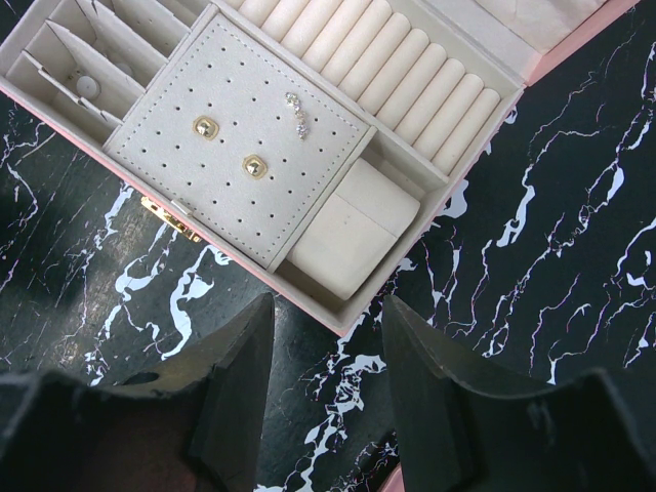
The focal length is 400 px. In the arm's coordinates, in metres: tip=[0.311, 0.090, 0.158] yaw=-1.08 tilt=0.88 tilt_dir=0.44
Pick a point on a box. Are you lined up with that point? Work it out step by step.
Box: at (130, 45)
Where the gripper would land if it went straight down: (319, 285)
Offset right in the picture ≈ -0.104 m
Offset up in the picture ≈ 0.133 m
Picture right, in the arm's axes = (cos(yaw), sin(yaw)) = (cos(-1.08), sin(-1.08)) = (0.471, -0.882)
Picture up, in the arm's axes = (-sin(yaw), cos(yaw)) = (0.882, 0.471)
Move = offset right × picture right + offset up × picture up = -0.104 × (0.471, -0.882) + 0.133 × (0.882, 0.471) = (0.068, 0.154) m
Target = tip + move = (0.311, 0.090) + (0.068, 0.154) = (0.379, 0.244) m
Length of the move = √(0.068² + 0.154²) = 0.168 m
Lined up (within 0.02 m)? 0.168 ≥ 0.02, so no
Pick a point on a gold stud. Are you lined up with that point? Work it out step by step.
Gold stud: at (253, 164)
Where the gripper would land if it went straight down: (319, 285)
Offset right in the picture ≈ -0.035 m
Offset up in the picture ≈ 0.065 m
Picture right, in the arm's axes = (cos(yaw), sin(yaw)) = (cos(-1.08), sin(-1.08)) = (0.471, -0.882)
Picture up, in the arm's axes = (-sin(yaw), cos(yaw)) = (0.882, 0.471)
Move = offset right × picture right + offset up × picture up = -0.035 × (0.471, -0.882) + 0.065 × (0.882, 0.471) = (0.041, 0.061) m
Target = tip + move = (0.311, 0.090) + (0.041, 0.061) = (0.352, 0.151) m
Length of the move = √(0.041² + 0.061²) = 0.073 m
Lined up (within 0.02 m)? 0.073 ≥ 0.02, so no
